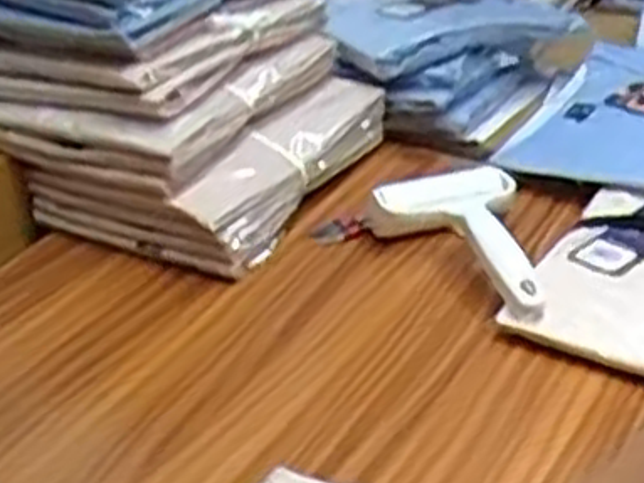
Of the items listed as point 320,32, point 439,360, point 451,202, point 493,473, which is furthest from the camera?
point 320,32

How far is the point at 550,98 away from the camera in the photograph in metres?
1.069

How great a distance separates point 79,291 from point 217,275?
0.111 meters

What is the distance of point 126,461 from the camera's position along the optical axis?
68.8 cm

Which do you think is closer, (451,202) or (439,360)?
(439,360)

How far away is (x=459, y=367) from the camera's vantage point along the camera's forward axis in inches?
30.16

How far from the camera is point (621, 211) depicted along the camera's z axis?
0.891 metres

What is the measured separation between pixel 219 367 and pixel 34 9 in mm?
330

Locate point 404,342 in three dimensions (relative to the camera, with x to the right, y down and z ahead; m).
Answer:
(0.060, 0.074, 0.793)

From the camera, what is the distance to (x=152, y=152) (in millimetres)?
841

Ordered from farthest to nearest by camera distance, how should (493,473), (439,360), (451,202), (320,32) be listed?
(320,32)
(451,202)
(439,360)
(493,473)

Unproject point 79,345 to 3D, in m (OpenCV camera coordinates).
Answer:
(-0.181, 0.078, 0.801)

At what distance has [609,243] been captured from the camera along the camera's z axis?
834mm

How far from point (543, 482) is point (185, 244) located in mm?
355

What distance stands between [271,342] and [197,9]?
0.288 metres

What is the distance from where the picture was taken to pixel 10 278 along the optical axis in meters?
0.881

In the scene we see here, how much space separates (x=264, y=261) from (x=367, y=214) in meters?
0.104

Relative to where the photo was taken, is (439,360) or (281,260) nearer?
(439,360)

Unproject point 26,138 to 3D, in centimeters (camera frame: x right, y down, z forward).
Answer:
(-24.9, -8.6, 90.6)

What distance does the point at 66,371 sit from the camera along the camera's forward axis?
0.777 meters

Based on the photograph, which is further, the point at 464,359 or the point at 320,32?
the point at 320,32

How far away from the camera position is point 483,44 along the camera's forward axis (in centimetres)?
106.6

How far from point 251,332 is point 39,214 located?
10.10 inches
